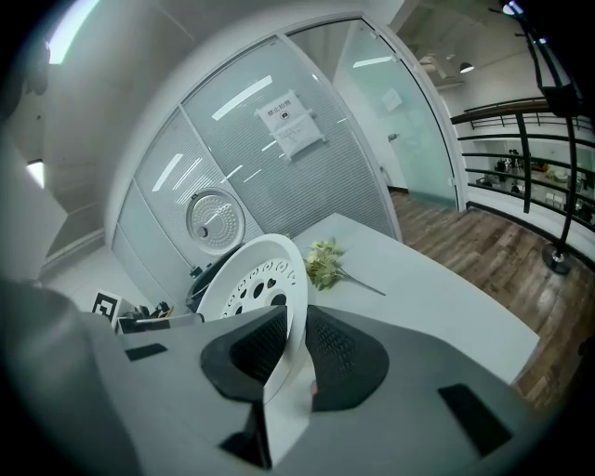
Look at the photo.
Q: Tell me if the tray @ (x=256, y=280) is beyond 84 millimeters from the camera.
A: Yes
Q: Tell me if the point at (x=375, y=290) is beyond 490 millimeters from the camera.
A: No
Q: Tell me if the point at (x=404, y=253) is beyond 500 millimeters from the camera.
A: No
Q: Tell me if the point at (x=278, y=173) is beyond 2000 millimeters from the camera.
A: No
